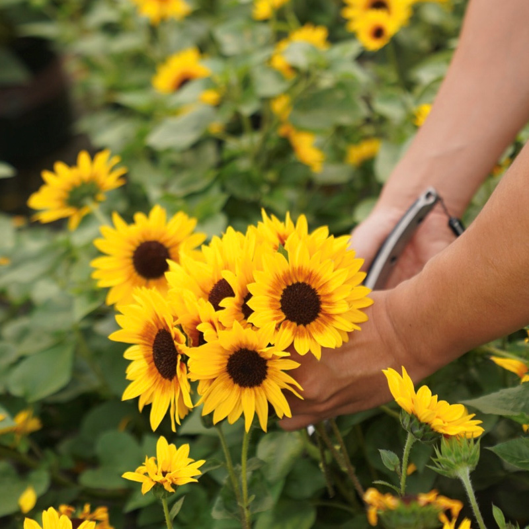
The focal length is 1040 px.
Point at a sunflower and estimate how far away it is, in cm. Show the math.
Location: (155, 356)
Edges: (139, 289), (173, 430)
Size in the image = √((173 − 139)² + (430 − 289)²) = 145 px
Actual size ≈ 11.6 cm
Depth = focal length × actual size / size in the image = 1040 × 11.6 / 145 = 83.2 cm
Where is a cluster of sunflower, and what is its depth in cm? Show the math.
Location: (225, 309)
Edges: (118, 317), (369, 301)
Size in the image = √((369 − 118)² + (317 − 301)²) = 252 px
Actual size ≈ 19.8 cm
Depth = focal length × actual size / size in the image = 1040 × 19.8 / 252 = 81.7 cm
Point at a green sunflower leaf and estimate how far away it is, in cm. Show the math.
Location: (42, 373)
Edges: (12, 393), (73, 353)
Size in the image = √((73 − 12)² + (393 − 353)²) = 73 px
Actual size ≈ 8.0 cm
Depth = focal length × actual size / size in the image = 1040 × 8.0 / 73 = 114.0 cm
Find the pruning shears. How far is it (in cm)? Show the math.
Location: (405, 237)
Edges: (364, 284), (440, 198)
Size in the image = √((440 − 364)² + (284 − 198)²) = 115 px
Actual size ≈ 11.2 cm
Depth = focal length × actual size / size in the image = 1040 × 11.2 / 115 = 101.3 cm
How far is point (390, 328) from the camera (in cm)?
85.8
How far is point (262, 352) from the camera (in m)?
0.79
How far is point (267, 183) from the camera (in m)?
1.37
